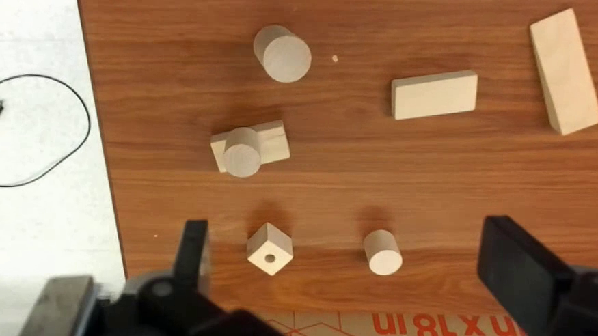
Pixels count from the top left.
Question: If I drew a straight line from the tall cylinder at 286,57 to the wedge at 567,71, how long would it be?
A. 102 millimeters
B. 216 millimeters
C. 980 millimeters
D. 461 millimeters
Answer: B

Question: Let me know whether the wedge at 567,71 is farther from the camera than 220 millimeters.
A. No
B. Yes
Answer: B

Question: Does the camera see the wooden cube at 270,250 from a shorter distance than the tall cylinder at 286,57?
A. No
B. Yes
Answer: A

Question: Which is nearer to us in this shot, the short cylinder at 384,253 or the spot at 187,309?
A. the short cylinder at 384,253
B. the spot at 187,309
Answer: B

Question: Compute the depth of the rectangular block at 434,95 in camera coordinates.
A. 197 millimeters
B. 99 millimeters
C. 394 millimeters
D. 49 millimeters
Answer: C

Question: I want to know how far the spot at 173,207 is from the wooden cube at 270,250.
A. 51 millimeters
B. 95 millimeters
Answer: B

